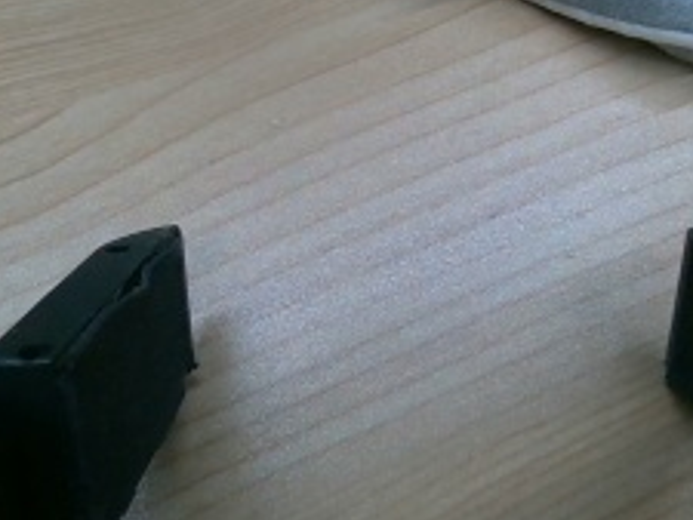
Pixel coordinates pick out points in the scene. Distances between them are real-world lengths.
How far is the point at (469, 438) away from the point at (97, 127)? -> About 87 millimetres, straight-line.
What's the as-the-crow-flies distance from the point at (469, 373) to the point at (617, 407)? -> It's about 22 millimetres.
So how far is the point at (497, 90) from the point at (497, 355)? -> It's about 54 millimetres.
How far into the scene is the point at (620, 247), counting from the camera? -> Close to 112 millimetres.
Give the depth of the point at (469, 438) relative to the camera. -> Somewhere near 99 millimetres.
